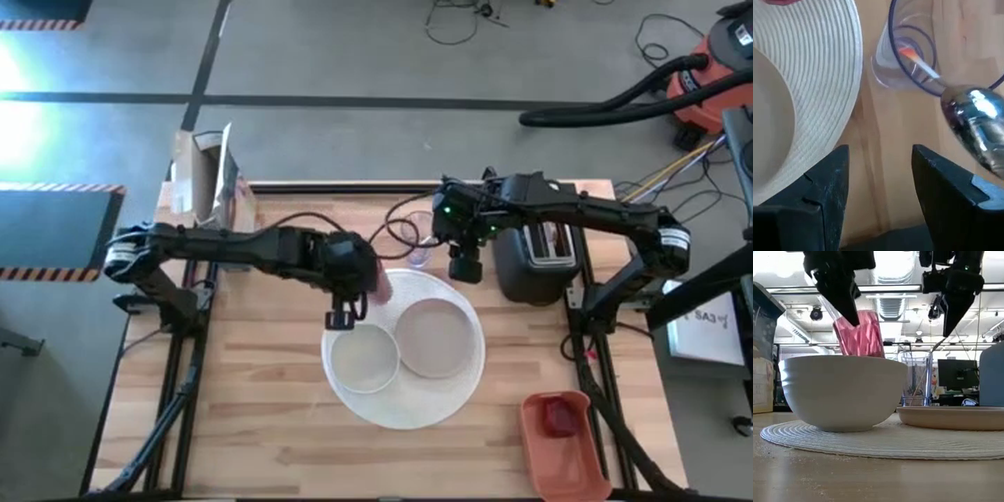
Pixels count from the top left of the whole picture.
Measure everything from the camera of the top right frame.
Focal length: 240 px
Before grasping the metal spoon near (x=990, y=135), should you move the gripper right? -> Yes.
Along the approach axis, how far is the metal spoon near (x=990, y=135) ahead of the jaws in centimetres? -> 1.2
